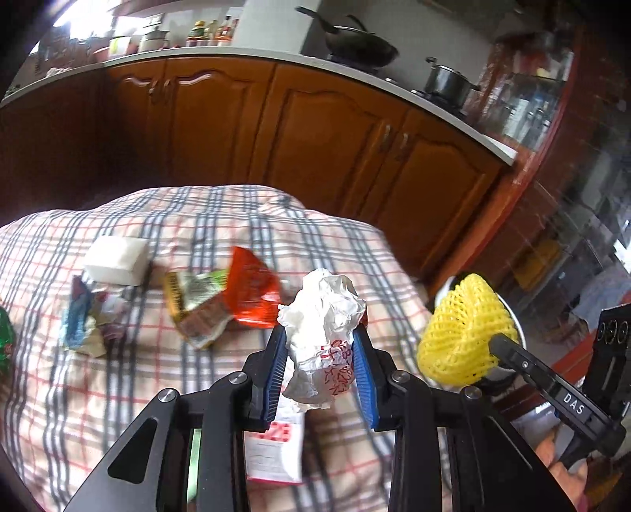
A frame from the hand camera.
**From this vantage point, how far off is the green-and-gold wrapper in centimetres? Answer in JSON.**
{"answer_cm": 20.6}

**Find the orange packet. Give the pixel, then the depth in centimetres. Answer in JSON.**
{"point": [251, 290], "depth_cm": 21.5}

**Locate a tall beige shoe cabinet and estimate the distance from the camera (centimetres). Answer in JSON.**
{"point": null, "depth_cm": null}

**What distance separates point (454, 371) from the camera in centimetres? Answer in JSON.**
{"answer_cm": 17.1}

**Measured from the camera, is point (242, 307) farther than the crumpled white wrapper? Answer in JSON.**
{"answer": true}

